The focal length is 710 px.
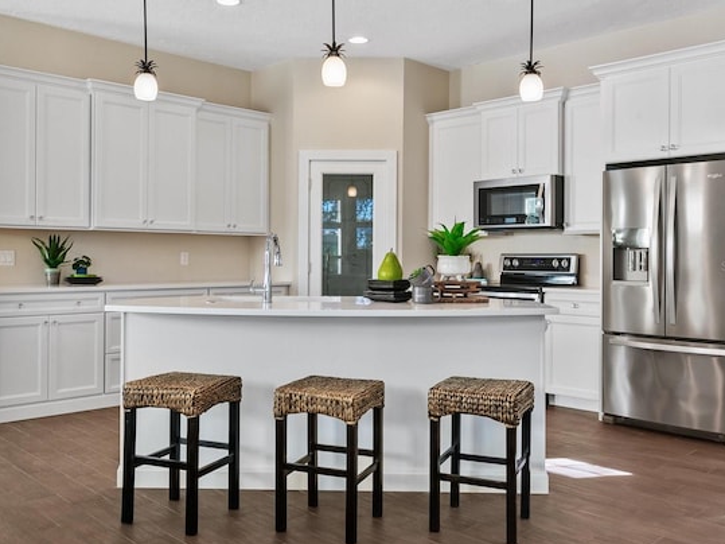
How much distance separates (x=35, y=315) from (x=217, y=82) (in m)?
2.80

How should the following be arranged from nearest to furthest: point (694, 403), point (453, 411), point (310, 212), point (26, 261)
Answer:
1. point (453, 411)
2. point (694, 403)
3. point (26, 261)
4. point (310, 212)

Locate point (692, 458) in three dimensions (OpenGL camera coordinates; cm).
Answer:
(186, -105, -405)

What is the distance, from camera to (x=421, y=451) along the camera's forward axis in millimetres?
3383

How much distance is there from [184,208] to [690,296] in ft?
12.8

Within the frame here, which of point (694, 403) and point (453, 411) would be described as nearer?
point (453, 411)

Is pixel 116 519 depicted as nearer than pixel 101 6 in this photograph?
Yes

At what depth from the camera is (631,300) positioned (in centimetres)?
471

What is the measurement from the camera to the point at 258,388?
340cm

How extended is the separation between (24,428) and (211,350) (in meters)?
1.93

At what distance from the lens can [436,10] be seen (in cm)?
508

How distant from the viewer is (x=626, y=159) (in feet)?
15.8

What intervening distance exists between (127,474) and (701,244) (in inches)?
140

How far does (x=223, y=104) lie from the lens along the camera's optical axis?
650 cm

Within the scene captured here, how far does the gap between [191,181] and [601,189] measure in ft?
10.8

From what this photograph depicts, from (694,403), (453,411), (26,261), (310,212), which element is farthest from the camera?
(310,212)

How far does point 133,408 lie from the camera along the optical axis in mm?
2927

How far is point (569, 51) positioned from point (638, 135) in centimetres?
141

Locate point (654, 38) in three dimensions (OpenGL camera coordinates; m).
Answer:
(2.18, 1.75, -5.33)

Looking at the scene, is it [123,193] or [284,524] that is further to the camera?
[123,193]

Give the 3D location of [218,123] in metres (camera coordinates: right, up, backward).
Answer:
(-1.26, 1.31, -6.15)

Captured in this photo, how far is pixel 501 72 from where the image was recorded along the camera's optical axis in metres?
6.31

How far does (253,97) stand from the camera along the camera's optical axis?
264 inches
